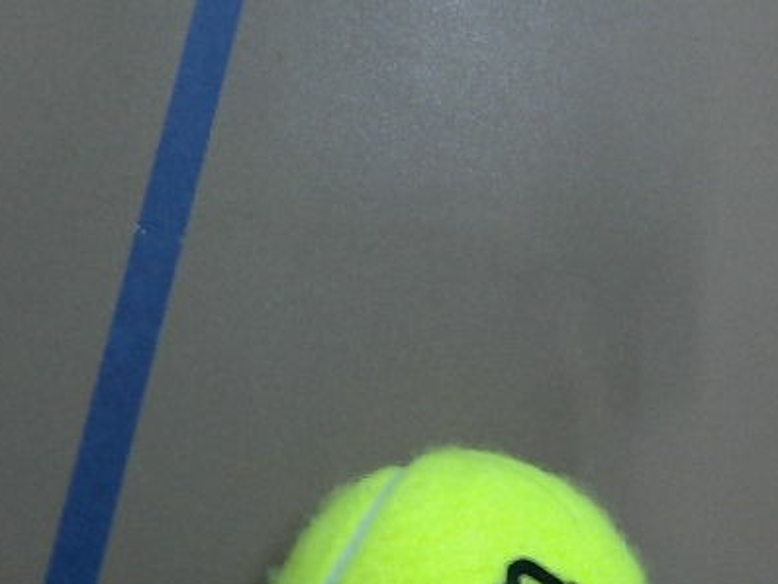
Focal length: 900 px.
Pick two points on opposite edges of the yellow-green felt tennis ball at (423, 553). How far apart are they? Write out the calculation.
Actual span ~ 5.8 cm
Endpoints: (291, 553), (632, 553)
Span in the image = 632 - 291 = 341 px
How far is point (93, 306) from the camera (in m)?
0.189
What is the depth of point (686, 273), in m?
0.211
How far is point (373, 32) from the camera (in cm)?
20.9
